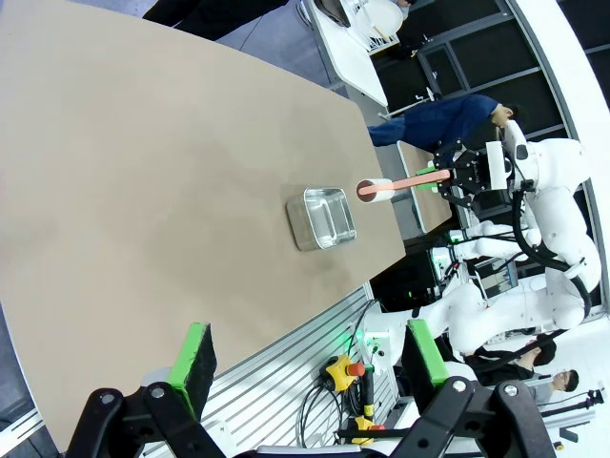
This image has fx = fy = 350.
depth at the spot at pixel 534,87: 352 centimeters
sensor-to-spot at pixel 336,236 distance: 78 centimeters
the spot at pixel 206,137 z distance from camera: 55 centimeters
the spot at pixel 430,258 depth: 198 centimeters
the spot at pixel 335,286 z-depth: 76 centimeters
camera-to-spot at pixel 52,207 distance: 32 centimeters
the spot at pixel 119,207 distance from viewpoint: 39 centimeters
